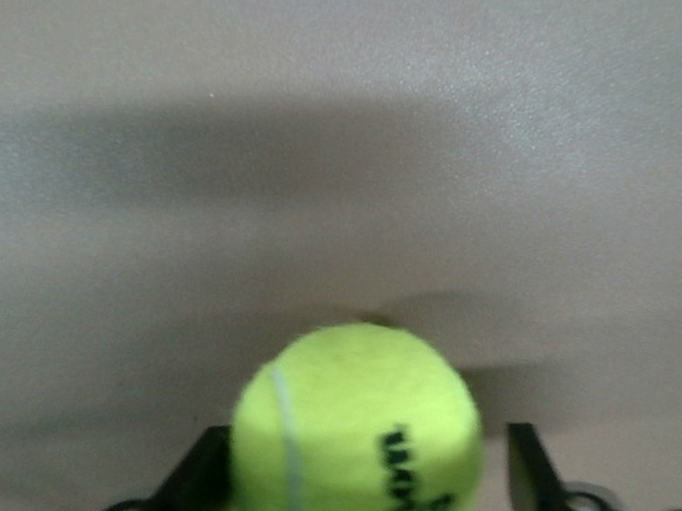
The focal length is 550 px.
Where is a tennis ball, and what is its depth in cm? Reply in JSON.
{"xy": [355, 435], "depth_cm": 11.8}
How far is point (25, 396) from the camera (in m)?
0.167
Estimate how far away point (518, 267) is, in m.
0.167
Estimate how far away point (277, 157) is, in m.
0.156
